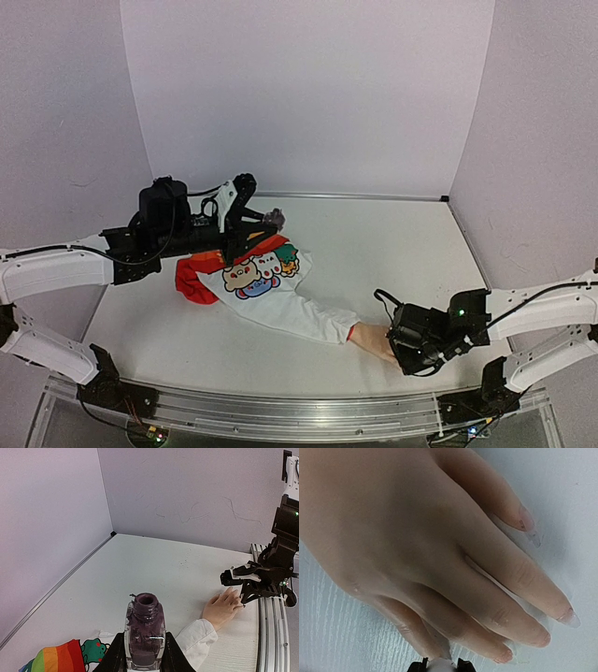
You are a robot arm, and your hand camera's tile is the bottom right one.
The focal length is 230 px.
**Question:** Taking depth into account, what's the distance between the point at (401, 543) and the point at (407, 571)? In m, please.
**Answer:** Straight line: 0.012 metres.

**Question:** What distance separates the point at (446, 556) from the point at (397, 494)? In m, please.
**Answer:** ~0.030 metres

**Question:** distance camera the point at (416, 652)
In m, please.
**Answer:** About 0.120 metres from the camera.

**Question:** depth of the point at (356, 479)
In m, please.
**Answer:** Estimated at 0.081 metres.

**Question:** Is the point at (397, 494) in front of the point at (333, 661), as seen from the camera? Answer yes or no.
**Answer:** yes

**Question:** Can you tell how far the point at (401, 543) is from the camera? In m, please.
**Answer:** I'd say 0.087 metres.

